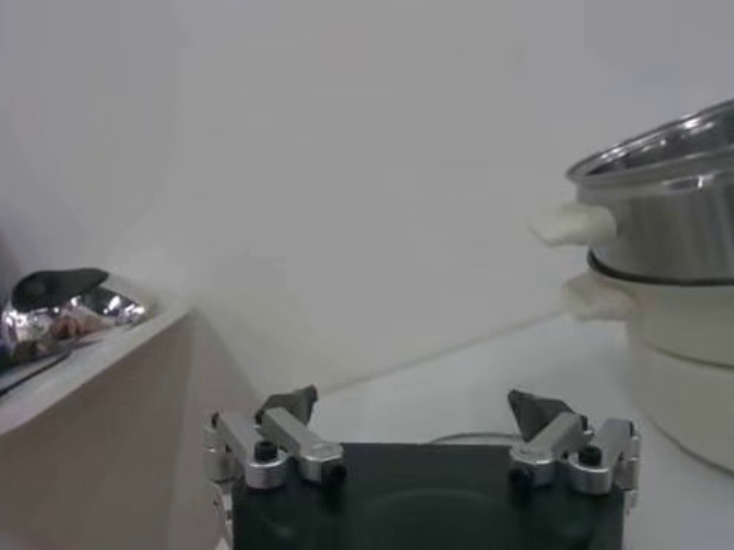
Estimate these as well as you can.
**Tell me which of the point at (453,81) and the point at (601,229) sits nearer to the lens.
(1) the point at (453,81) (2) the point at (601,229)**
2

**How far is the point at (519,183) located from the point at (655,88)?
(1) 43.8 centimeters (2) 30.0 centimeters (3) 20.5 centimeters**
3

**I'm checking: the point at (519,183) further than 150 centimeters from the camera?
(1) No (2) Yes**
1

